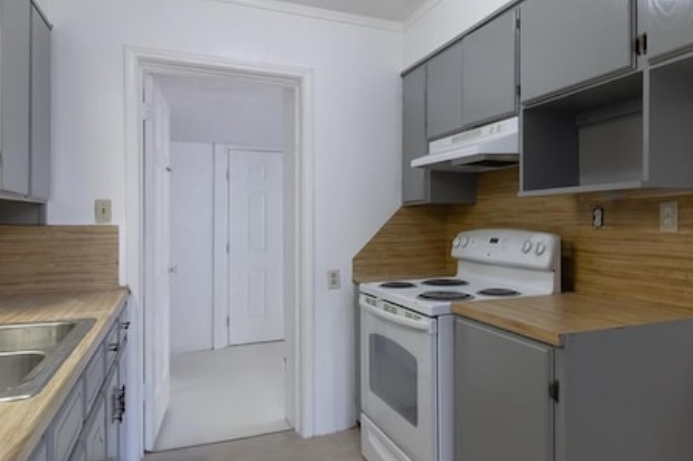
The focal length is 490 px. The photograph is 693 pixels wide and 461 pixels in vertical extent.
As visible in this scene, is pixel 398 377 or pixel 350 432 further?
pixel 350 432

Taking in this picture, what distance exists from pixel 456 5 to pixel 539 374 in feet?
6.18

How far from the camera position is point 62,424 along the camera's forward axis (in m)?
1.06

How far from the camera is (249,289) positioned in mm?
5203

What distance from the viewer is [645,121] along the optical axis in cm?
142

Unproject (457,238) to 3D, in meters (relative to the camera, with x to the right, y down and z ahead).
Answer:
(0.61, 0.04, 2.68)

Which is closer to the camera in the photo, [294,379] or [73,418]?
[73,418]

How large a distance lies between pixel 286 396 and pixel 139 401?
87cm

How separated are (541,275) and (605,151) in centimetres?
57

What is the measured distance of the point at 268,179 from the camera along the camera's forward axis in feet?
17.3

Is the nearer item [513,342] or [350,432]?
[513,342]

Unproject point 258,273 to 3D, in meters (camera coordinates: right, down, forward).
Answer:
(-0.91, 0.46, 5.23)

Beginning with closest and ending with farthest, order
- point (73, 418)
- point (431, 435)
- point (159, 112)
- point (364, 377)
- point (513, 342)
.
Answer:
1. point (73, 418)
2. point (513, 342)
3. point (431, 435)
4. point (364, 377)
5. point (159, 112)

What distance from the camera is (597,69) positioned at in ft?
5.20

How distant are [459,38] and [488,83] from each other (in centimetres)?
38

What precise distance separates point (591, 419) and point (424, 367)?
0.66 m

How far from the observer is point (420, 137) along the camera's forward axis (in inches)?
107

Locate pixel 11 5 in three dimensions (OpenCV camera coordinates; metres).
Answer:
(-1.17, -0.79, 1.86)

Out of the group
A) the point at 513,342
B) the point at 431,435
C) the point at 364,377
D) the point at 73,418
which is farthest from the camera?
the point at 364,377

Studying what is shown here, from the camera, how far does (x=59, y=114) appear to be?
244cm

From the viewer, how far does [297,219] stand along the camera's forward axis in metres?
2.87

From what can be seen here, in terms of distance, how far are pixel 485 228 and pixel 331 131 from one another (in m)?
1.03

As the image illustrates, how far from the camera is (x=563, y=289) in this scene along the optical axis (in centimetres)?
212
